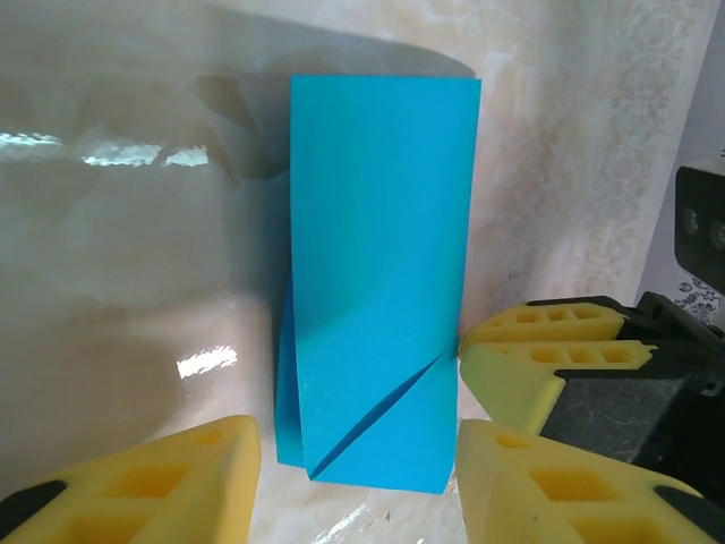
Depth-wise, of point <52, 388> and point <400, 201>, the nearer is point <52, 388>.
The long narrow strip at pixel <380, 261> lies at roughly 0.112 m from the camera.
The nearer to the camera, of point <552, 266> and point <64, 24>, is point <64, 24>.
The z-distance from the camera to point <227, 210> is 0.092 m.
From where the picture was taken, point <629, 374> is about 0.129 m away.
